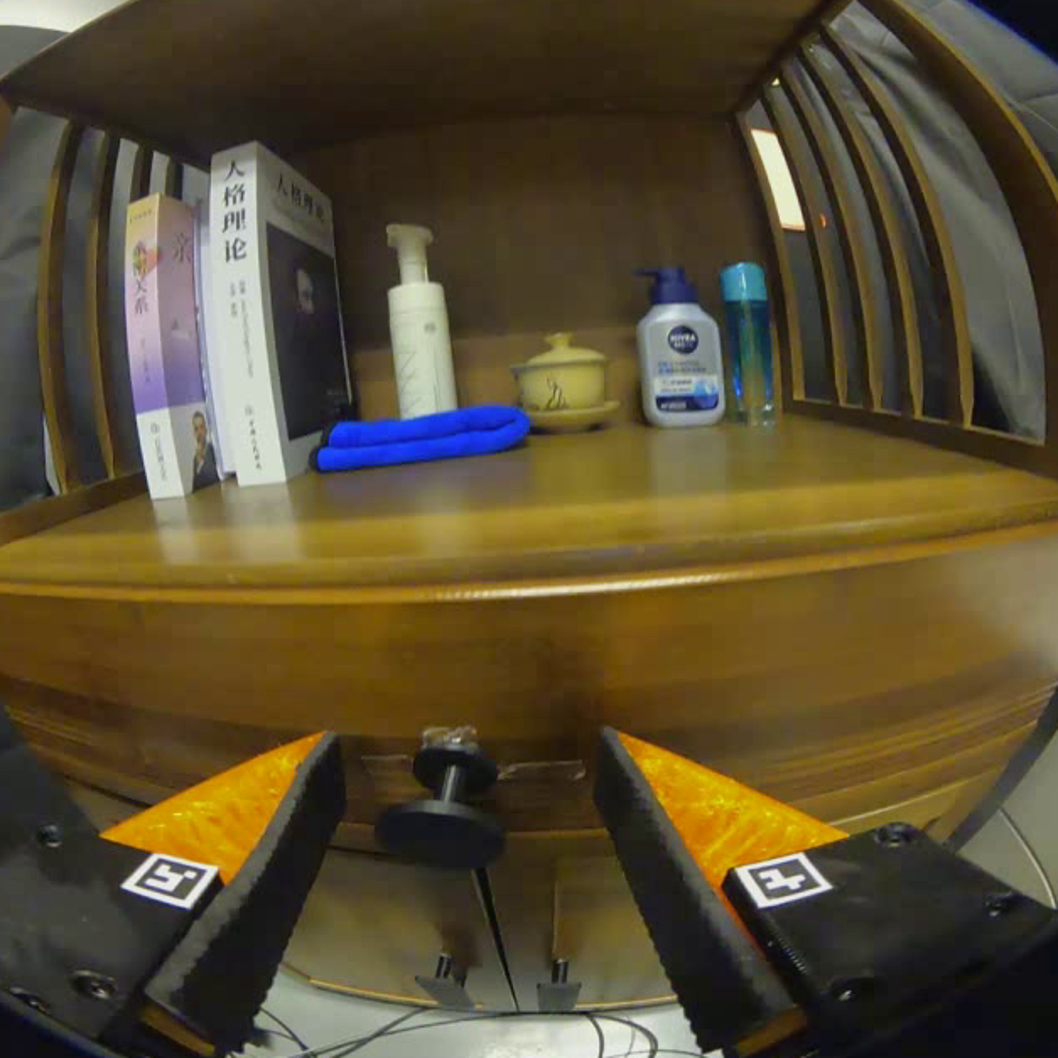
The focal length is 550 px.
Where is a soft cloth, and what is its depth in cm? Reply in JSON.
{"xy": [480, 429], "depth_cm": 34.1}
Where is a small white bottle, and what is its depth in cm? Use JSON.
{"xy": [675, 336], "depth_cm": 35.9}
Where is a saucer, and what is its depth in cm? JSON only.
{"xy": [555, 421], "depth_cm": 38.8}
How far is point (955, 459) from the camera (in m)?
0.203
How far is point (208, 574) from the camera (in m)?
0.163
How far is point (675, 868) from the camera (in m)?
0.077
